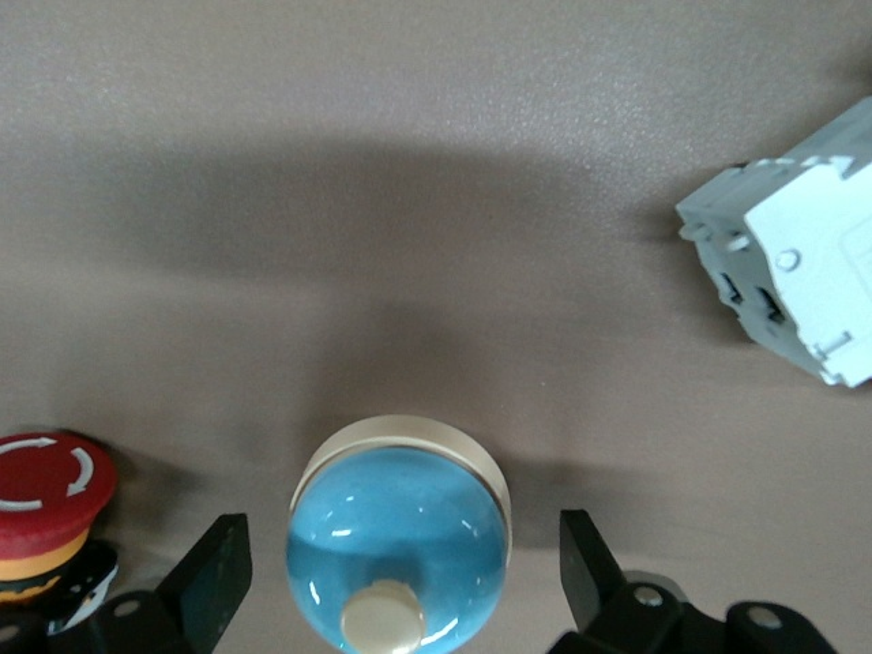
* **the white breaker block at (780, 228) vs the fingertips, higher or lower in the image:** Higher.
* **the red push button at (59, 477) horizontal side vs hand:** Left.
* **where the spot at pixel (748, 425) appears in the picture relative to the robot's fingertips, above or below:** Above.
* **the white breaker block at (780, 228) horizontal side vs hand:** Right.
